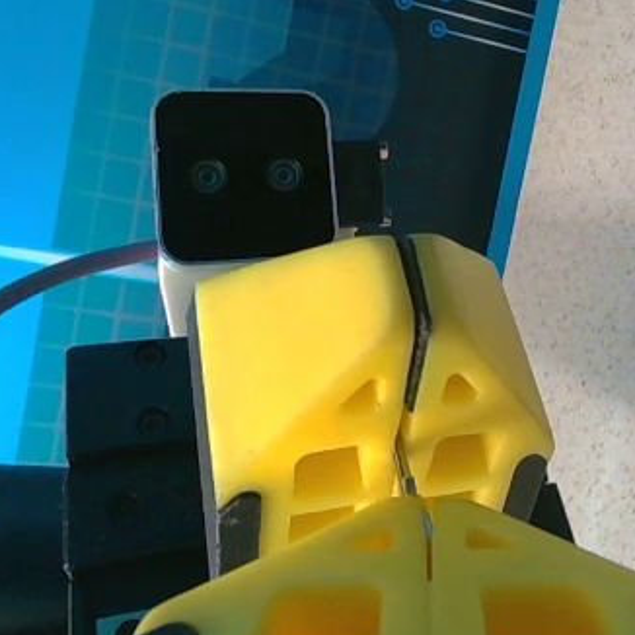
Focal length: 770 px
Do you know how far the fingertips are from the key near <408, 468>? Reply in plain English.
The gap between the jaw tips and the key near <408, 468> is about 1.4 centimeters.
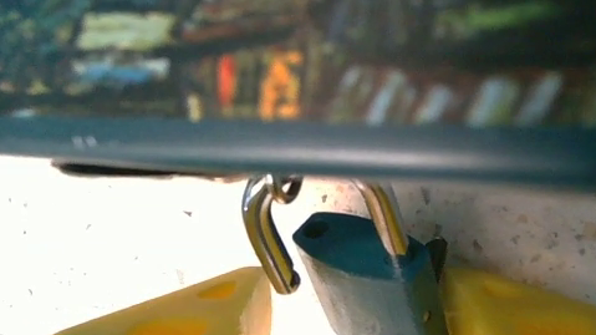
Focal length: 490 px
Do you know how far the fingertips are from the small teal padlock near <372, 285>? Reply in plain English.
The gap between the jaw tips and the small teal padlock near <372, 285> is about 2.0 centimeters.
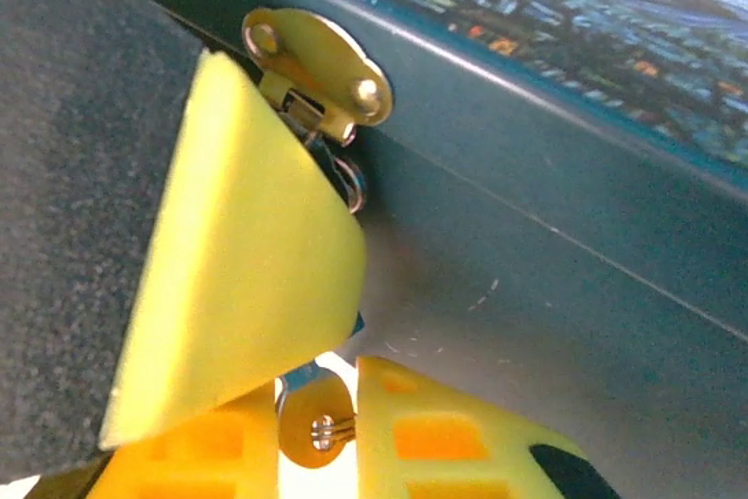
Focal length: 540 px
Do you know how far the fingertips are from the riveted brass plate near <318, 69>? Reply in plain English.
The gap between the jaw tips and the riveted brass plate near <318, 69> is about 5.5 centimeters.
